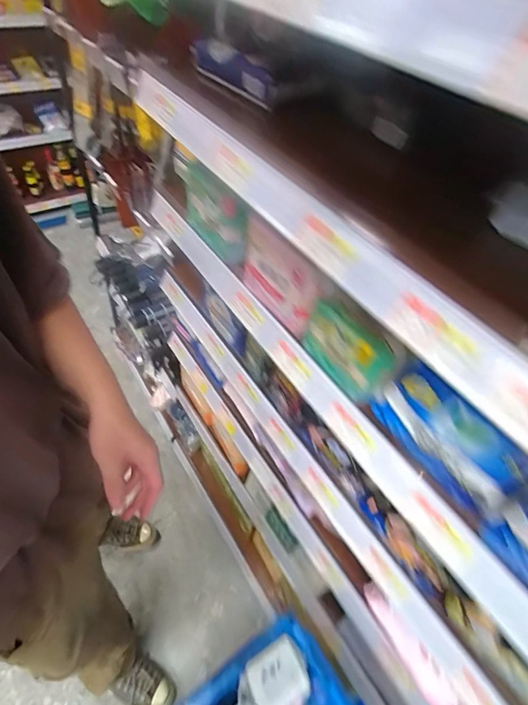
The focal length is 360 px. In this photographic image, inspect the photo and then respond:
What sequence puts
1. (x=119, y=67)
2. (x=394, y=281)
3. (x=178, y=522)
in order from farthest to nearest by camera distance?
(x=178, y=522) > (x=119, y=67) > (x=394, y=281)

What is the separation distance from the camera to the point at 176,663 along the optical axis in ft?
3.69

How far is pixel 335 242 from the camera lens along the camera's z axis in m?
0.31

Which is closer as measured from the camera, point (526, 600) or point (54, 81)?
point (526, 600)

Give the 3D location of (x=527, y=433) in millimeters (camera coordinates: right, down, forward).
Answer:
(164, 50, 233)

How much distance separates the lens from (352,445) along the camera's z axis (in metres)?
0.41

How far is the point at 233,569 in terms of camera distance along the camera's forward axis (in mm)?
1322

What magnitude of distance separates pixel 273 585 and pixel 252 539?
14.0cm

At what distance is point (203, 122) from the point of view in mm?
417

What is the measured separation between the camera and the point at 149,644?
1.15 meters

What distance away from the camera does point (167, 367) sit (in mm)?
1277

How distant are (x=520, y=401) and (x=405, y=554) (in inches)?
12.42

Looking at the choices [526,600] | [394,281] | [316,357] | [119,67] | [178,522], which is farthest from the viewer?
[178,522]

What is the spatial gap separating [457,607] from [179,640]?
1.10 m

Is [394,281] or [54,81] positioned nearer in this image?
[394,281]

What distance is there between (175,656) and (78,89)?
1.71 m

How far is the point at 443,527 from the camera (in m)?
0.35

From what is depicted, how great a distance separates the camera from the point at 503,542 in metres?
0.32

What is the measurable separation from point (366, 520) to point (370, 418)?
7.41 inches

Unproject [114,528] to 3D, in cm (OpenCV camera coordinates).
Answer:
(-54.0, 63.5, 130.0)

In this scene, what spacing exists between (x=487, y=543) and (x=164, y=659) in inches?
48.45

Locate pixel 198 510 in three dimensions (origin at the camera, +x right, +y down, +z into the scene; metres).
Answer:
(-0.263, 0.631, 1.453)
